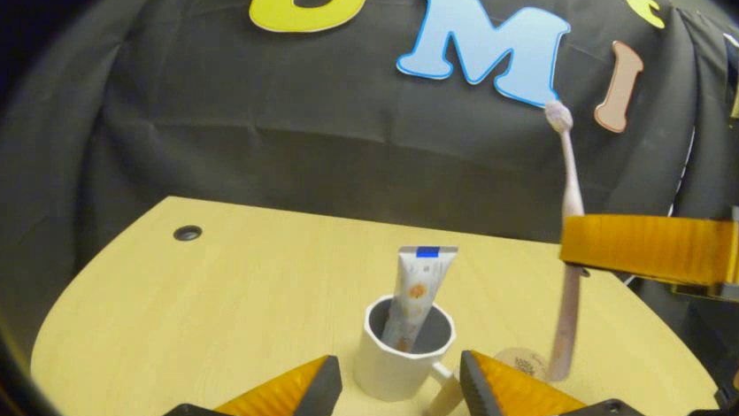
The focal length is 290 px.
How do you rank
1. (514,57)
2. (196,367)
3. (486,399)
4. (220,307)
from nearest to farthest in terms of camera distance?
(486,399)
(196,367)
(220,307)
(514,57)

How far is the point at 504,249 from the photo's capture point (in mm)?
628

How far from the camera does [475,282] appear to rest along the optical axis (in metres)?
0.474

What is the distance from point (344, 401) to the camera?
226 millimetres

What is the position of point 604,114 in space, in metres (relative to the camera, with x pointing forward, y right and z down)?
(0.527, 0.615, -0.310)

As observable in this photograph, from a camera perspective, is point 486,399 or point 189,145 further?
point 189,145

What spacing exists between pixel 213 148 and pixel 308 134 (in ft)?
0.777

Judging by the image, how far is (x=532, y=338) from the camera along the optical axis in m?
0.346

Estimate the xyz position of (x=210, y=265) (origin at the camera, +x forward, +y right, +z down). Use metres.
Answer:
(0.381, -0.249, 0.093)

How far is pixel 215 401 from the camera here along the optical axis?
0.181 metres

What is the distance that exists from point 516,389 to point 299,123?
0.619 metres

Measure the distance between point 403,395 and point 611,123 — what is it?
2.773 ft

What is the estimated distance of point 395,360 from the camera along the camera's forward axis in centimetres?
19.6

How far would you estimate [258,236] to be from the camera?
1.597ft

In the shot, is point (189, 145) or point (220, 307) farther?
point (189, 145)

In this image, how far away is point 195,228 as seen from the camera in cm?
46.6

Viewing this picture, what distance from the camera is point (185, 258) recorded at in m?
0.380

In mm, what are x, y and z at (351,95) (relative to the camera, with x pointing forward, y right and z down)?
(564, -43, -275)

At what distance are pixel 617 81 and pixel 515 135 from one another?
39.9 cm

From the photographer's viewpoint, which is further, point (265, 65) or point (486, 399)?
point (265, 65)

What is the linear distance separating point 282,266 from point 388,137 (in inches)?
14.81

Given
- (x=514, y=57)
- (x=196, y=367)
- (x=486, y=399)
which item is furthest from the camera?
(x=514, y=57)

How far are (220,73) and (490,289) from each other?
0.776 metres
